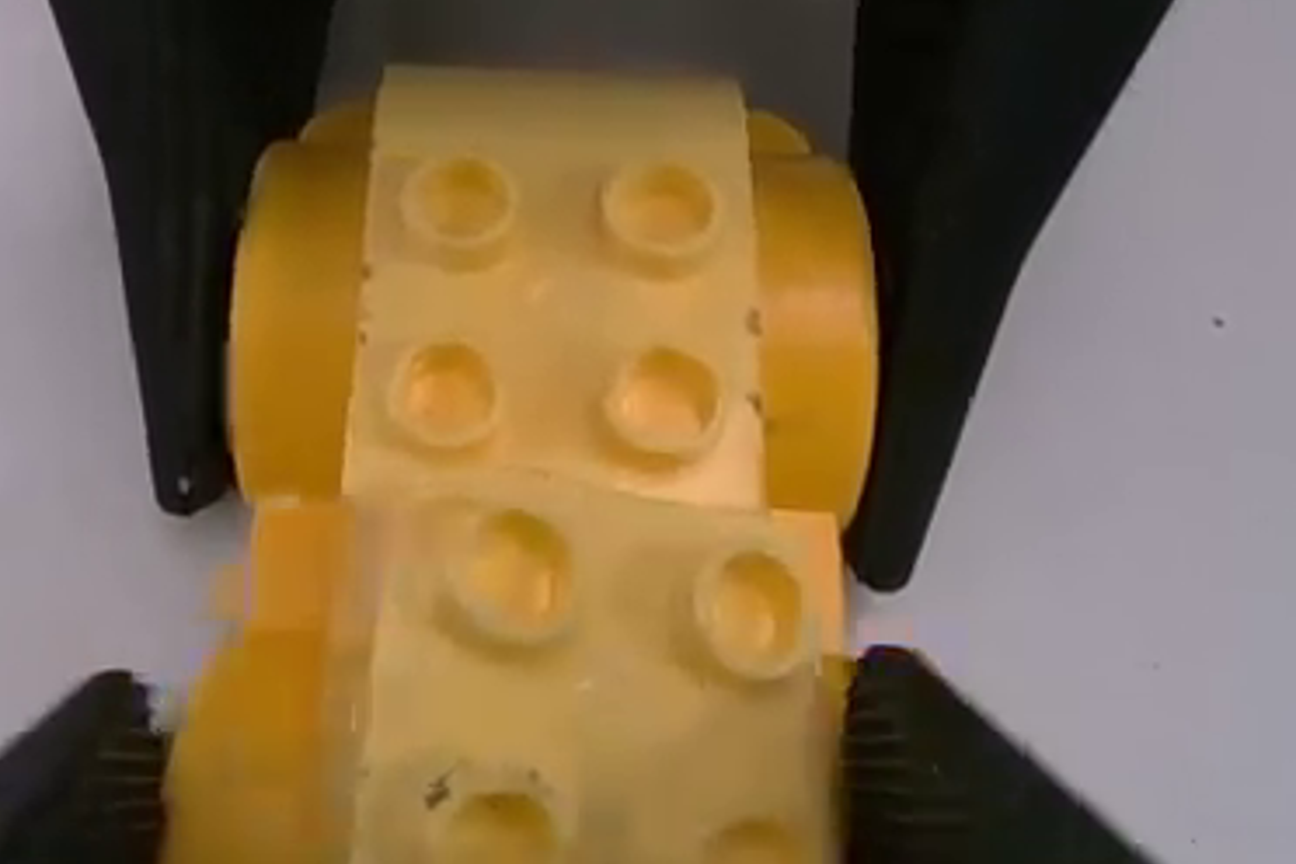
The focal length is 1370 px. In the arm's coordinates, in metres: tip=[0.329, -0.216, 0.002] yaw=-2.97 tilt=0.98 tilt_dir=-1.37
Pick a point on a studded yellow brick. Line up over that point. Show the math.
Studded yellow brick: pixel (555, 792)
Where the gripper would land: (503, 736)
Error right in the image ~ 0.004 m
Error up in the image ~ -0.006 m
Image right, in the arm's axes = (cos(yaw), sin(yaw)) = (cos(-2.97), sin(-2.97)) = (-0.985, -0.171)
Image up, in the arm's axes = (-sin(yaw), cos(yaw)) = (0.171, -0.985)
Move = error right * image right + error up * image up = 0.004 * (-0.985, -0.171) + (-0.006) * (0.171, -0.985) = (-0.005, 0.005) m
Target = tip + move = (0.329, -0.216) + (-0.005, 0.005) = (0.324, -0.211) m
Distance to move = sqrt((-0.005)**2 + 0.005**2) = 0.007 m
Already lined up (within 0.02 m)? 0.007 < 0.02, so yes
